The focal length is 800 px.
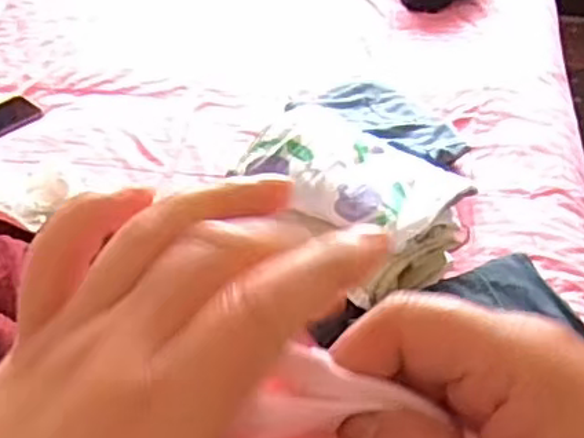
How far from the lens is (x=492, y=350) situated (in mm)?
195

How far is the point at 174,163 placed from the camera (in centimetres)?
118.6

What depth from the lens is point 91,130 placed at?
1228mm

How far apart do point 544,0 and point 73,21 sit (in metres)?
0.859

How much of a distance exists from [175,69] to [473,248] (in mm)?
588

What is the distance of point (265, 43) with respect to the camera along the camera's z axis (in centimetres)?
139.0

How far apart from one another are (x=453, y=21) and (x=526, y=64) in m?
0.174

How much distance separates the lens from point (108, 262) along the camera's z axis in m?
0.207

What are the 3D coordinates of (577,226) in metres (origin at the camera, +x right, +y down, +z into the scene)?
(0.394, 0.011, 1.098)

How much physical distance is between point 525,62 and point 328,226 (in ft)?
1.894

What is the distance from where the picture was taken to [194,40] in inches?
55.30

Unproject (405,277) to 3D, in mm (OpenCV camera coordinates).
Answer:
(135, 69, 944)

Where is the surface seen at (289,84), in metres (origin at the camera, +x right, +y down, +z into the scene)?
(-0.002, -0.212, 1.308)

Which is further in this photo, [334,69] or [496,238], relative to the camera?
[334,69]

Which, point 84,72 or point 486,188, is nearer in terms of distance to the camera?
point 486,188

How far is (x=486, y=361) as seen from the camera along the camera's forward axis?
0.195 metres

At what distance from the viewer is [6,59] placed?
137.5 centimetres

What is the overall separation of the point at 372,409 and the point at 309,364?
2.1 cm

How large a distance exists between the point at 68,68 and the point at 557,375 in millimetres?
1270

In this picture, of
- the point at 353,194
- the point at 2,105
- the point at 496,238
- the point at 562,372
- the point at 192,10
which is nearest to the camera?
the point at 562,372

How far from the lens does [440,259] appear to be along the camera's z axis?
3.110ft

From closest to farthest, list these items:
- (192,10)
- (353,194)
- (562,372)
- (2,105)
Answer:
(562,372), (353,194), (2,105), (192,10)

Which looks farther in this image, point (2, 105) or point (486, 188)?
point (2, 105)
